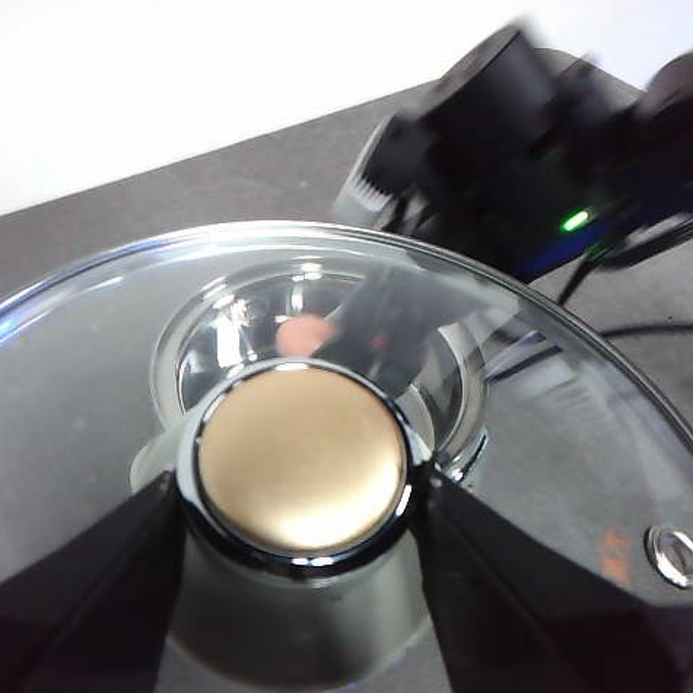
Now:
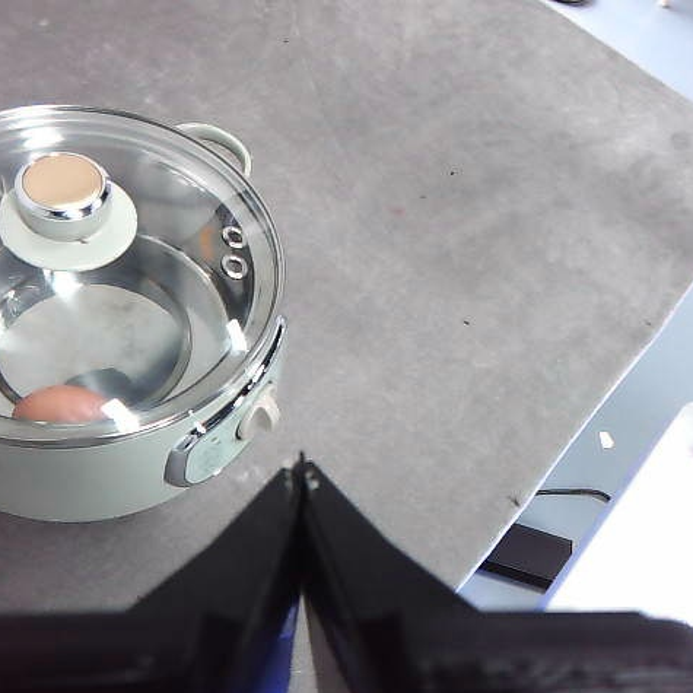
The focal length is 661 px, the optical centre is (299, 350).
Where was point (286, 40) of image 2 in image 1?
hidden
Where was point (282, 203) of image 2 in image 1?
hidden
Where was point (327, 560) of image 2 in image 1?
on the gripper
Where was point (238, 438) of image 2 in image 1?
hidden
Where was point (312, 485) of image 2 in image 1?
on the gripper
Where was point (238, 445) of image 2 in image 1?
hidden
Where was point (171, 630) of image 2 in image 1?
on the gripper
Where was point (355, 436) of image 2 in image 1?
hidden
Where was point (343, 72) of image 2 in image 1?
hidden
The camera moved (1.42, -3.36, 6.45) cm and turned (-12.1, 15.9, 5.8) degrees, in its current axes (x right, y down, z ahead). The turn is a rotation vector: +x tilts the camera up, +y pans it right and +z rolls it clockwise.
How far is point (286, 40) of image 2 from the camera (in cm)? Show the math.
Match in image 1: hidden, so can't triangulate
Depth by eye ≈ 74.8 cm
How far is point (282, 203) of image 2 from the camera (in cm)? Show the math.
Match in image 1: hidden, so can't triangulate
Depth by eye ≈ 62.0 cm
